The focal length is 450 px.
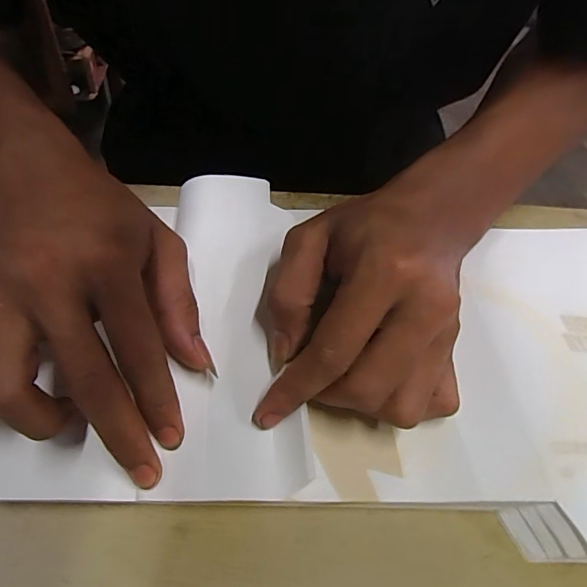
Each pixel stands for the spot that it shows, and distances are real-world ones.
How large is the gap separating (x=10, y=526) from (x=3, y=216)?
0.439 feet

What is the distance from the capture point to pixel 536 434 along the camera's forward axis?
22.0cm

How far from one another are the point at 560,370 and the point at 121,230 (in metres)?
0.22

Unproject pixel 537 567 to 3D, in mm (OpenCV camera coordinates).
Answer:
(97, 112, 199)

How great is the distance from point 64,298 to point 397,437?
15.6 centimetres

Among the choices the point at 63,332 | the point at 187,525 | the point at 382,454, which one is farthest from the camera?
the point at 382,454

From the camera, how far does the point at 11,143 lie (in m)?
0.20

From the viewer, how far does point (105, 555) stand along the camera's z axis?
0.17 m

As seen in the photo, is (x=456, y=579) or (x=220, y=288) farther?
(x=220, y=288)

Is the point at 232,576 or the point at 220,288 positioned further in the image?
the point at 220,288

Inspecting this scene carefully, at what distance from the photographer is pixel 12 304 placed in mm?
159

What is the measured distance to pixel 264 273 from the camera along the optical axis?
0.789 ft

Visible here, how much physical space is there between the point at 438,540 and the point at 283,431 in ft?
0.25

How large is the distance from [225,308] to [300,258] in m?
0.05

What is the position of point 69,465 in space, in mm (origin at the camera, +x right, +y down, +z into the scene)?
(-97, 74, 180)

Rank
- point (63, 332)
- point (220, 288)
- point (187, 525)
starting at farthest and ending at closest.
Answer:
1. point (220, 288)
2. point (187, 525)
3. point (63, 332)

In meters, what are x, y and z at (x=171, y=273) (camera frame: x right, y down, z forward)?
(-0.059, -0.010, 0.206)

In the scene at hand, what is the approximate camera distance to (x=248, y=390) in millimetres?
212

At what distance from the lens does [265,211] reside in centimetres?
25.9

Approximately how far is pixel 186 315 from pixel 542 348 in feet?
0.59

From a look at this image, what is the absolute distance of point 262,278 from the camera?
239mm

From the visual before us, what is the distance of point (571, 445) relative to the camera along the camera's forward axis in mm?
219

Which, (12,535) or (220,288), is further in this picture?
(220,288)
